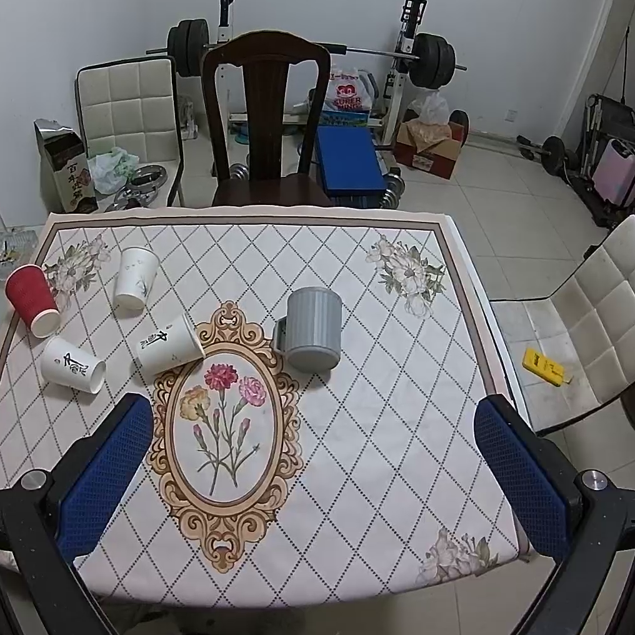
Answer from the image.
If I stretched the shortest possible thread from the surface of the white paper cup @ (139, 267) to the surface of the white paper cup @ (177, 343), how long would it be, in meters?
approximately 0.082 m

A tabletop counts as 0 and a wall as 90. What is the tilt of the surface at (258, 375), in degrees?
approximately 0°

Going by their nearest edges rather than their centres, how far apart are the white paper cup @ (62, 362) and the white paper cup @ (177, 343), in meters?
approximately 0.056 m

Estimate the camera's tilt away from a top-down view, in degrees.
approximately 34°

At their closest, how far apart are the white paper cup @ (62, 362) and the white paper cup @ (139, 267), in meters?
approximately 0.105 m

